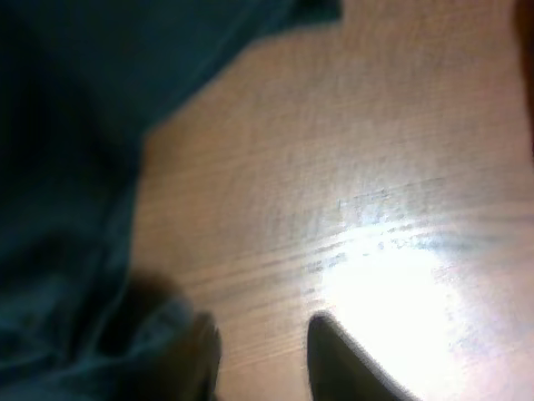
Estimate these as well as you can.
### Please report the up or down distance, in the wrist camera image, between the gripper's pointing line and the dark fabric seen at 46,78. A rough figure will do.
Up: 0.06 m

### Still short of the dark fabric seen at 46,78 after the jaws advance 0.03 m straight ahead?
Yes

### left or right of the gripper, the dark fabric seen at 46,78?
Left

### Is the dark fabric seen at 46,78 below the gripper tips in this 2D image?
No

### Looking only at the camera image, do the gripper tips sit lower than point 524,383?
No

